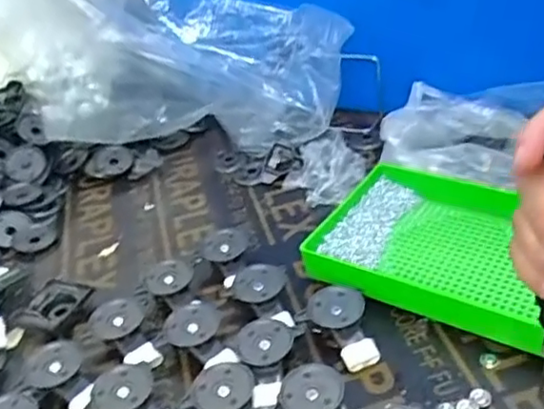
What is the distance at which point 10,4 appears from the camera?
0.909 metres

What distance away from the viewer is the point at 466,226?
1.828ft

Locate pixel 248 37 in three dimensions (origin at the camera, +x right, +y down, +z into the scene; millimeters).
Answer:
(-26, -196, 748)

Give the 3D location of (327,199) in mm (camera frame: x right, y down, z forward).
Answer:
(58, -5, 640)

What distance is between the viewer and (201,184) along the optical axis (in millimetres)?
713

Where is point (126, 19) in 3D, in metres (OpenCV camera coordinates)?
(-0.167, -0.215, 0.756)

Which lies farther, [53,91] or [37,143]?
[53,91]

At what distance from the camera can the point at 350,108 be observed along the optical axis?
0.816 metres

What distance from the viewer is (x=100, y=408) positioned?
17.36 inches

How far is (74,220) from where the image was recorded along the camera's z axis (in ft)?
2.281

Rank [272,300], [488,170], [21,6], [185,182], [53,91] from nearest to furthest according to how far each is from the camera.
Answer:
[272,300] → [488,170] → [185,182] → [53,91] → [21,6]

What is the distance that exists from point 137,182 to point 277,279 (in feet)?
0.923

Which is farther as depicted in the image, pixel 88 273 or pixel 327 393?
pixel 88 273

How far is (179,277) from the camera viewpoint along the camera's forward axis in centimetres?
54.1

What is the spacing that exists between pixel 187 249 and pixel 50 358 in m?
0.171

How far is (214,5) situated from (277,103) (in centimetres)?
13.8

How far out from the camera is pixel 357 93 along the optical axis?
81.3 centimetres

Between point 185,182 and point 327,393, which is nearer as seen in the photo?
point 327,393

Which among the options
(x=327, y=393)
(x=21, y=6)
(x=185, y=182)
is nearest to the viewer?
(x=327, y=393)

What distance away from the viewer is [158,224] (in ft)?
2.179

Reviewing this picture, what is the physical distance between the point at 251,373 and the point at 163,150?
424mm

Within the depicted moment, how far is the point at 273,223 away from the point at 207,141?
209 mm

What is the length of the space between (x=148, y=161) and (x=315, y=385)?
40.2cm
